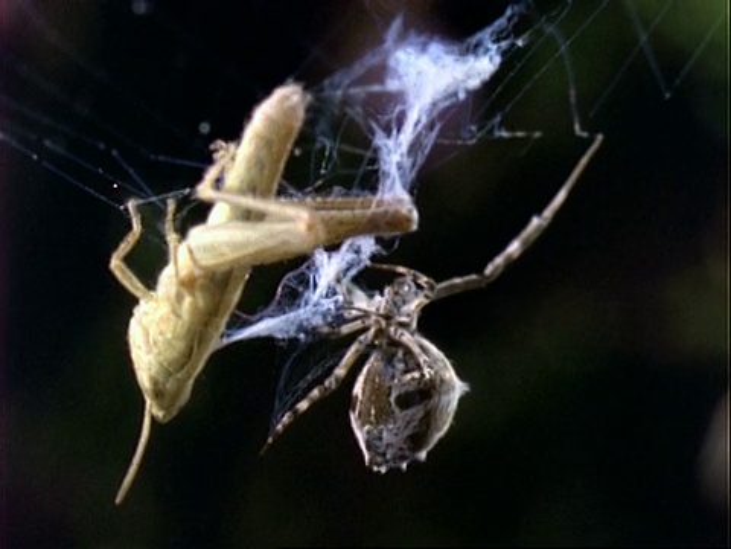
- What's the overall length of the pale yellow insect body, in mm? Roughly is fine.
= 39
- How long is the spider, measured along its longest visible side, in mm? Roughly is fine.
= 47
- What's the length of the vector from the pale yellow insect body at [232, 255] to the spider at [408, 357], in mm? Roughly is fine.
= 33
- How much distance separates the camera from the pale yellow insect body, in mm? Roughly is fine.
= 131
